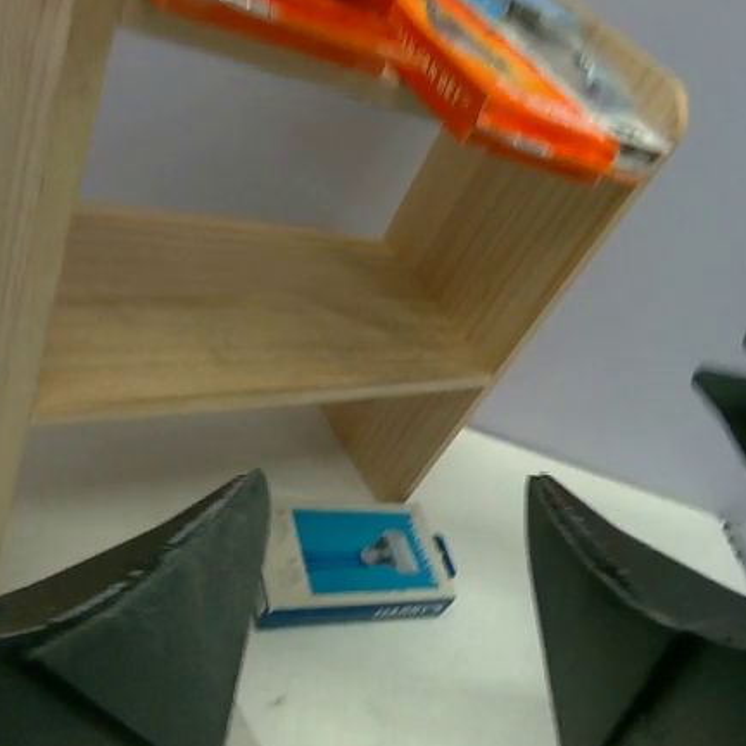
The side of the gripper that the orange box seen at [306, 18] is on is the left.
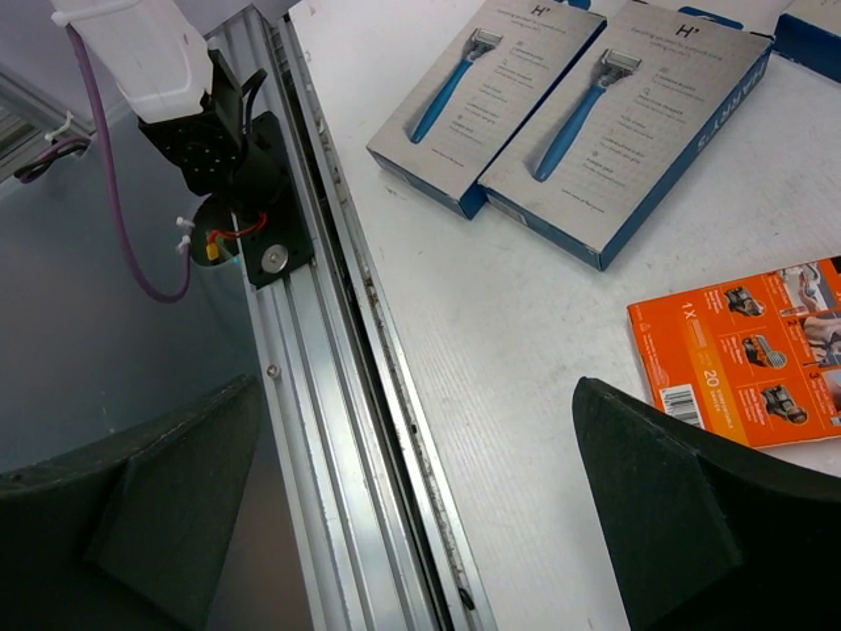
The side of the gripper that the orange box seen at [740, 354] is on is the right.
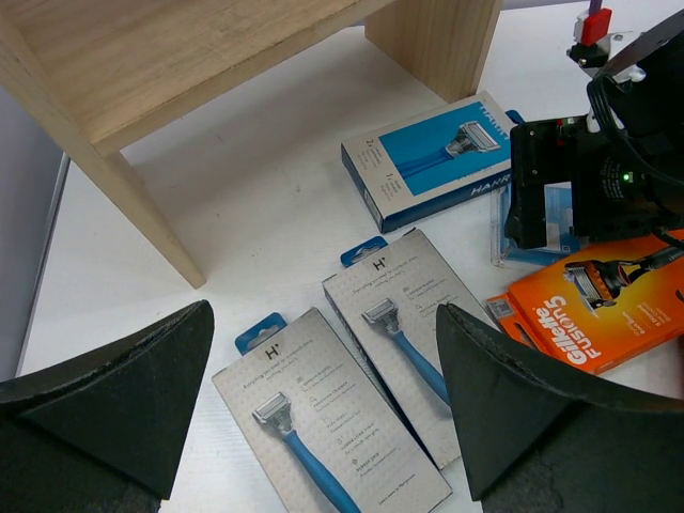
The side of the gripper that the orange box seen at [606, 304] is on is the right.
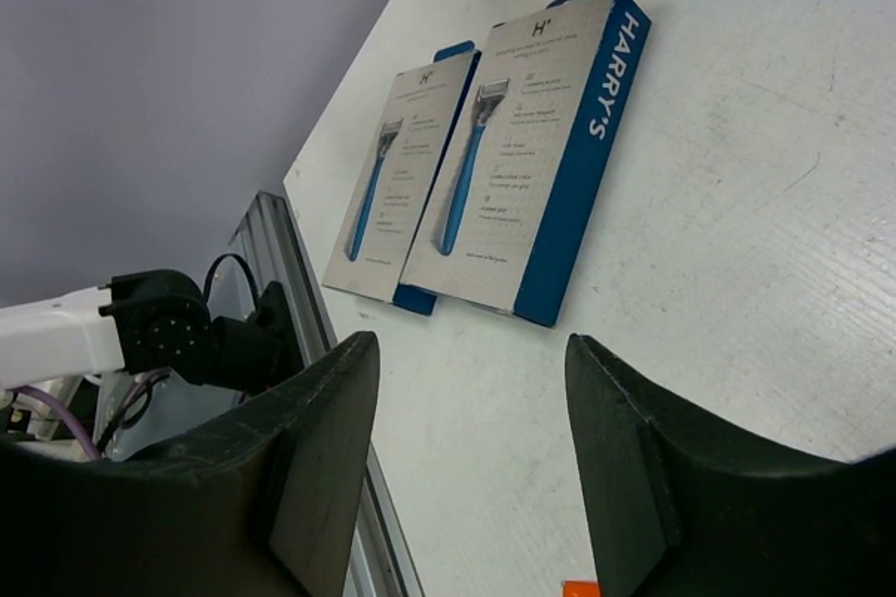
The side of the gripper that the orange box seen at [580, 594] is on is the right.
